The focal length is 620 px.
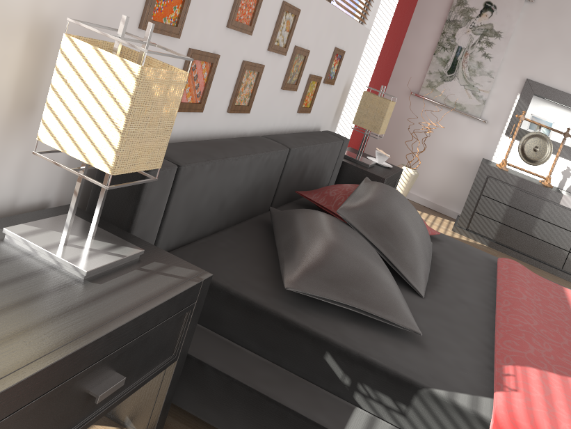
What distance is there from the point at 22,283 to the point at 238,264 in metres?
0.81

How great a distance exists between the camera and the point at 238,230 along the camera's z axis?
2149 millimetres

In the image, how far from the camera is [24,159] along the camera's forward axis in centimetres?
139

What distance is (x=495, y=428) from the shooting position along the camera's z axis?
1459mm

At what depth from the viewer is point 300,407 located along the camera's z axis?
1500mm

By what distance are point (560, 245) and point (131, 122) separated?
435cm

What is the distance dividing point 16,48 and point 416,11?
15.4 ft

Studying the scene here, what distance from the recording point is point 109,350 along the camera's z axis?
1.10 metres

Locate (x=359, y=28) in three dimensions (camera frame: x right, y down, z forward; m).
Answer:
(0.43, -1.07, 3.52)

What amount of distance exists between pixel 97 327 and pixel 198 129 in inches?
45.4

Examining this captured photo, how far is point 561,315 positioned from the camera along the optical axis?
2.47 meters

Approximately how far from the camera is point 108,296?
118 cm

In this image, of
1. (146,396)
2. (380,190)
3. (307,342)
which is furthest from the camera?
(380,190)

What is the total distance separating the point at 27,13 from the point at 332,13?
6.47 feet

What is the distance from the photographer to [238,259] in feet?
6.24

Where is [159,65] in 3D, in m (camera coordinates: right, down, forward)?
(-0.26, -0.31, 1.29)

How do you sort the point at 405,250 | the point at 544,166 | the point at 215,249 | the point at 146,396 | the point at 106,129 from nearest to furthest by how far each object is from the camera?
the point at 106,129, the point at 146,396, the point at 215,249, the point at 405,250, the point at 544,166

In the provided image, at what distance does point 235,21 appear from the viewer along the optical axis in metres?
2.02

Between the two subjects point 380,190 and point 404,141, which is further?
point 404,141

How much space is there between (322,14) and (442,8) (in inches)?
113

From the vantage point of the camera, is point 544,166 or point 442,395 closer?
point 442,395

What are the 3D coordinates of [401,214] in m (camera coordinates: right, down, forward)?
(0.44, 0.00, 2.34)

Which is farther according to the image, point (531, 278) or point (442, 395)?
point (531, 278)
